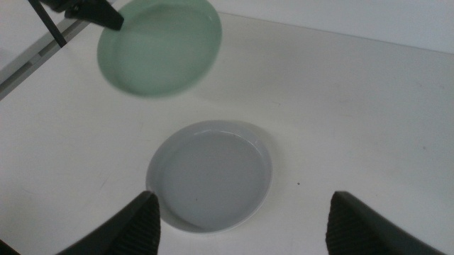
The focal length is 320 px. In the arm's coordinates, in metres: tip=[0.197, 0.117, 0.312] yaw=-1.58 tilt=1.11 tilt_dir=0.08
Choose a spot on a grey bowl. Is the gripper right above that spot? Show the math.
Grey bowl: pixel (211, 173)
Going straight down, the gripper lands: below the image
Gap right in the image ≈ -0.080 m
Gap up in the image ≈ 0.217 m
Image right, in the arm's axes = (cos(yaw), sin(yaw)) = (cos(-1.58), sin(-1.58)) = (-0.009, -1.000)
Image up, in the arm's axes = (-sin(yaw), cos(yaw)) = (1.000, -0.009)
Move = gap right × image right + gap up × image up = -0.080 × (-0.009, -1.000) + 0.217 × (1.000, -0.009) = (0.218, 0.078) m
Target = tip + move = (0.197, 0.117) + (0.218, 0.078) = (0.415, 0.195) m
Distance to move = √(0.218² + 0.078²) = 0.232 m
Lined up (within 0.02 m)? 0.232 ≥ 0.02, so no
